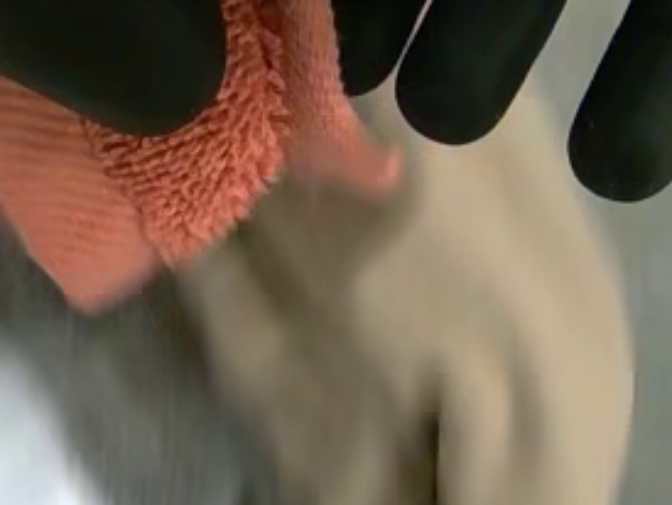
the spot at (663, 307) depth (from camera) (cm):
71.6
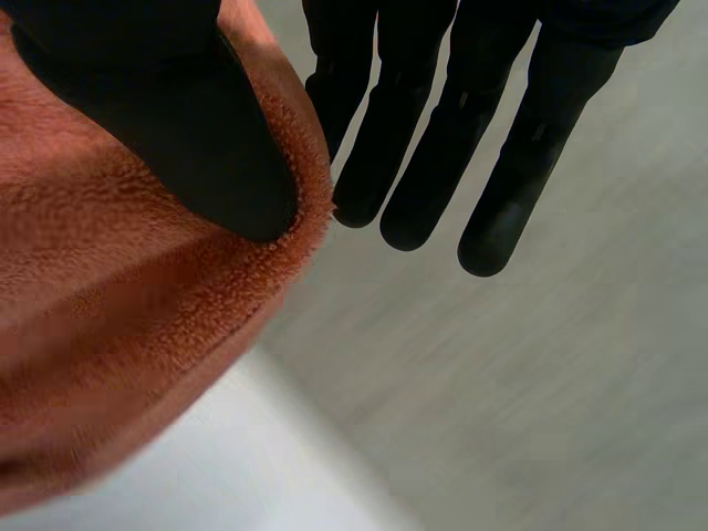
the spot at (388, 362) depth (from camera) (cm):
58.7
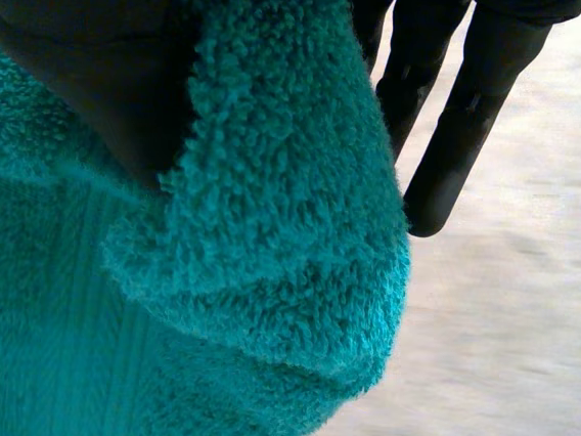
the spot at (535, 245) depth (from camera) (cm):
51.7
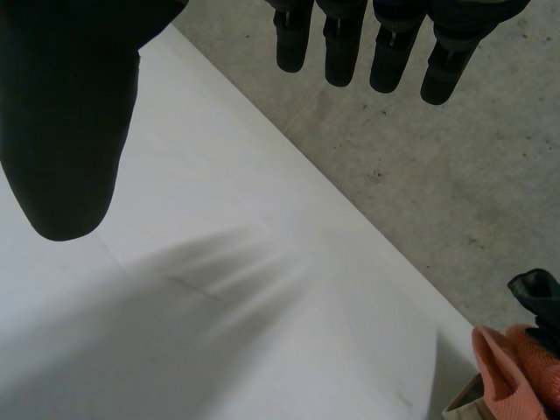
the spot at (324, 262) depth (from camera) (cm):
40.0
